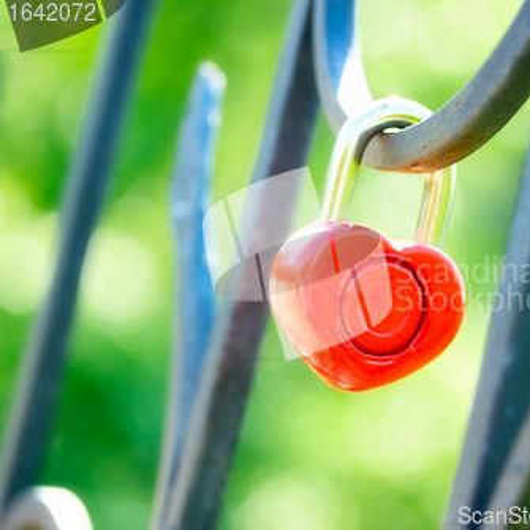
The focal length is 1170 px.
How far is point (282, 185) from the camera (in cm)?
33.0
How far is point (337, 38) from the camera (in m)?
0.303
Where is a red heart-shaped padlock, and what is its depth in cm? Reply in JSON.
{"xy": [364, 302], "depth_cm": 24.5}
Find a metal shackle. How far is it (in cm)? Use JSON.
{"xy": [353, 159], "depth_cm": 27.1}
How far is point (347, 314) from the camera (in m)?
0.245
